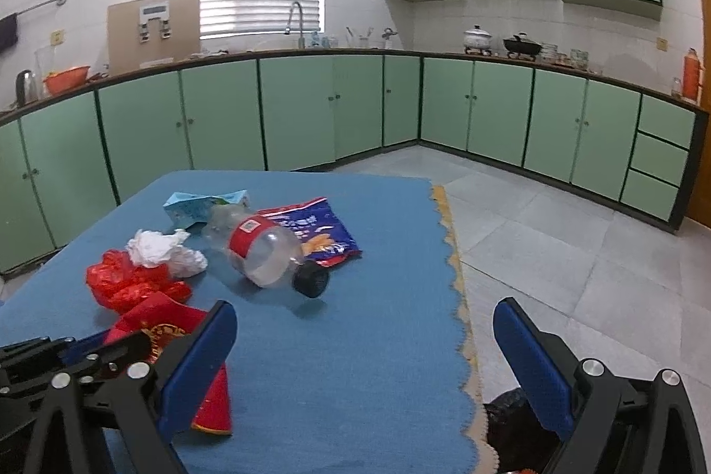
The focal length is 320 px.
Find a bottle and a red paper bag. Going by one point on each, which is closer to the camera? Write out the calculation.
Bottle: pixel (264, 250), depth ≈ 26.0 cm
Red paper bag: pixel (166, 319), depth ≈ 15.9 cm
Compare the depths: 15.9 < 26.0
Closer: red paper bag
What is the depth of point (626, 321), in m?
0.79
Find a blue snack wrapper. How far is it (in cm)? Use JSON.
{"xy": [328, 244], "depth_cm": 33.8}
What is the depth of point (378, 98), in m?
2.15
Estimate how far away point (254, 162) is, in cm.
170.5
